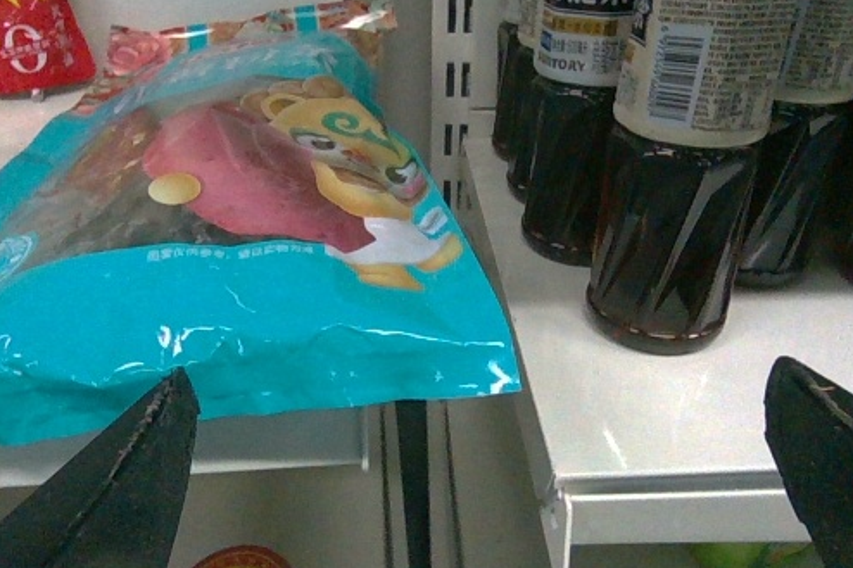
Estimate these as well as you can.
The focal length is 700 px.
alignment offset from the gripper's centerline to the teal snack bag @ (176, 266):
left by 83 millimetres, then down by 47 millimetres
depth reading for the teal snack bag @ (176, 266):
221 millimetres
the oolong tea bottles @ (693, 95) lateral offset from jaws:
right by 96 millimetres
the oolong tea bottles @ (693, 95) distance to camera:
258 millimetres
